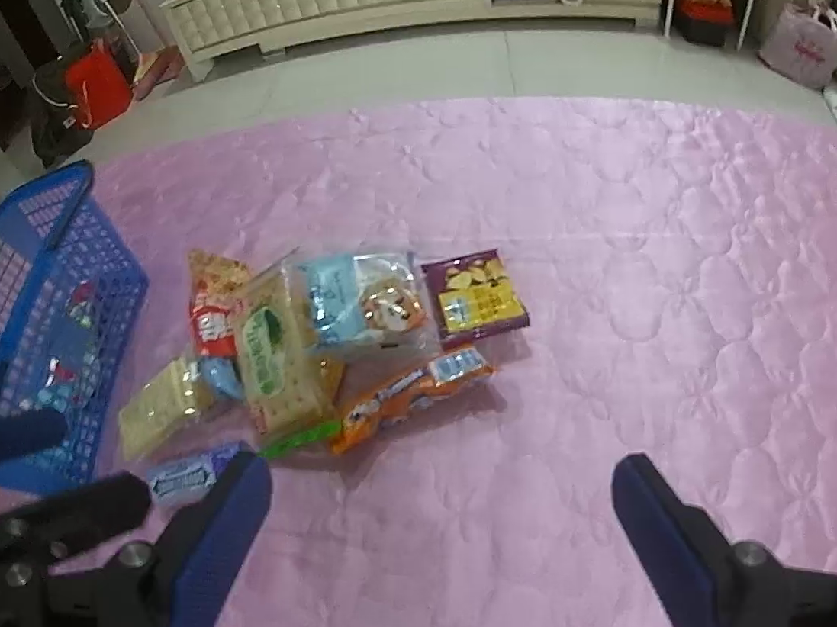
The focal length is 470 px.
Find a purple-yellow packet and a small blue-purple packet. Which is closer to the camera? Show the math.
Purple-yellow packet: pixel (478, 299), depth: about 28.8 cm
Small blue-purple packet: pixel (187, 477), depth: about 25.2 cm
Compare the depths: 25.2 < 28.8
Closer to the camera: small blue-purple packet
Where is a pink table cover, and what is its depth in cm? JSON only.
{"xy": [705, 345], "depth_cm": 27.1}
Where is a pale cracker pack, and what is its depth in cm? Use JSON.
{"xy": [160, 402], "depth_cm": 26.4}
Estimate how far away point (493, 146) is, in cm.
37.9
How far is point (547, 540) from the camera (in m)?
0.23
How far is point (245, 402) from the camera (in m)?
0.29
